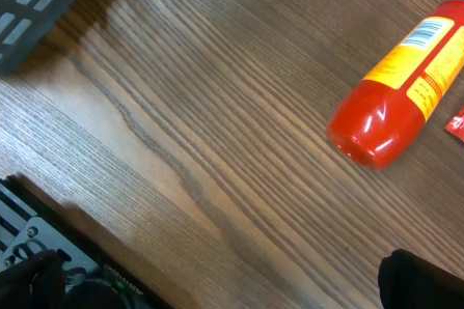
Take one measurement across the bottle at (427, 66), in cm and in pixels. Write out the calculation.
Physical span ~ 4.9 cm
Endpoints: (400, 44), (449, 84)
Span in the image = sqrt((449 - 400)**2 + (84 - 44)**2) = 63 px
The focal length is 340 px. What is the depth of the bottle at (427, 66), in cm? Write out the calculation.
Distance from the camera = focal length * physical span / span in the image = 340 * 4.9 / 63 = 26.4 cm
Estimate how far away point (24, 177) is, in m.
0.33
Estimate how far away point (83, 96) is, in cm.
31.7
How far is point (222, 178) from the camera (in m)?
0.32
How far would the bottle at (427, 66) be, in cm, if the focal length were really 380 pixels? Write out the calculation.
Distance from the camera = focal length * physical span / span in the image = 380 * 4.9 / 63 = 29.6 cm
